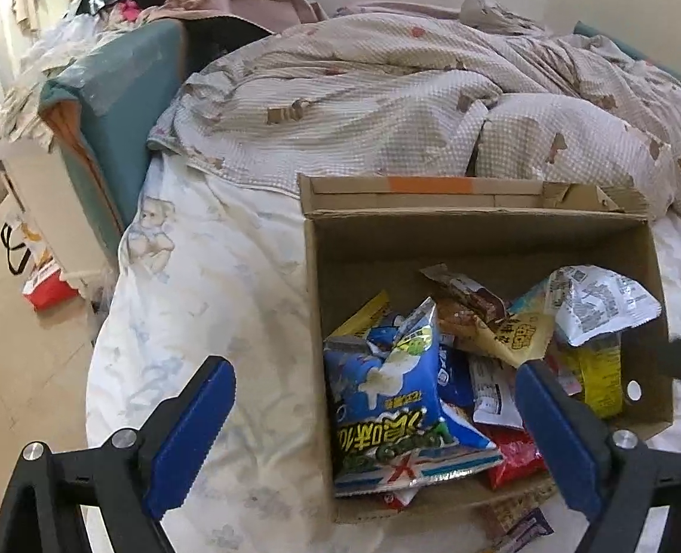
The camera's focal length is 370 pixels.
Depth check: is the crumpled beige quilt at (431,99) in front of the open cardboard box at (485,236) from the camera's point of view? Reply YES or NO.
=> NO.
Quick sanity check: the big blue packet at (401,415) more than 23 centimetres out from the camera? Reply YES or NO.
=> NO.
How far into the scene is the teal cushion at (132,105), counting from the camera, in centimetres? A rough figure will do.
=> Close to 44 centimetres.
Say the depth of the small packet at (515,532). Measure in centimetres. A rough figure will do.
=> Somewhere near 21 centimetres.
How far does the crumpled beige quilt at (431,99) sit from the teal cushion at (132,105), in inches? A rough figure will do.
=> Estimated: 17 inches.
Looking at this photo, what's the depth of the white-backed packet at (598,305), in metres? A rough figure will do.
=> Depth: 0.21 metres.
